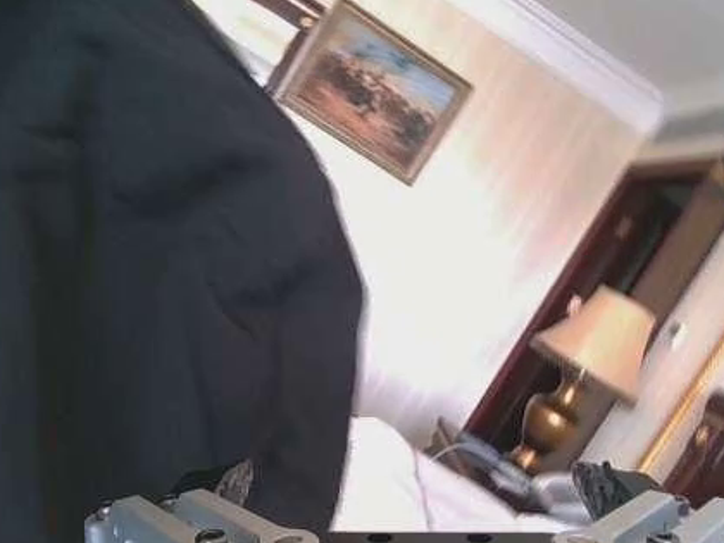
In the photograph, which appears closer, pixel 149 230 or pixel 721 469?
pixel 149 230

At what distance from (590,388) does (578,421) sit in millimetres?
130

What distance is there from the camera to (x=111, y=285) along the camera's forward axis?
9.51 inches

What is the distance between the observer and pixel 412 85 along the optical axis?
11.758ft

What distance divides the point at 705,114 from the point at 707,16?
56.1 centimetres

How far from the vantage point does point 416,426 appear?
12.438 ft

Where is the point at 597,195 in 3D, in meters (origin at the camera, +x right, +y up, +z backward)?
(1.305, 0.418, -3.739)

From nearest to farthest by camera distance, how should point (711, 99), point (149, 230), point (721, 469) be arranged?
point (149, 230)
point (721, 469)
point (711, 99)

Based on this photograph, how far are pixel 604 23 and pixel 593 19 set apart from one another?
0.178 feet

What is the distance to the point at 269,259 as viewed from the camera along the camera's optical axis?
254 millimetres

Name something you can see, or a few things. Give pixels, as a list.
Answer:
- clothes (62, 281)

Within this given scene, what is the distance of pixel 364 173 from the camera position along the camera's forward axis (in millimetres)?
3625

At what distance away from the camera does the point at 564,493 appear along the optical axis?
212.6 centimetres

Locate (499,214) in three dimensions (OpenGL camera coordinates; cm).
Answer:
(75.1, 30.7, -370.8)

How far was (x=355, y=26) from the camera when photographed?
352.7cm

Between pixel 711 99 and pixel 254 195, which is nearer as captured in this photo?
pixel 254 195

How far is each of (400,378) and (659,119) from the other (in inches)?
78.68

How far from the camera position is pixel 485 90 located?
3632mm
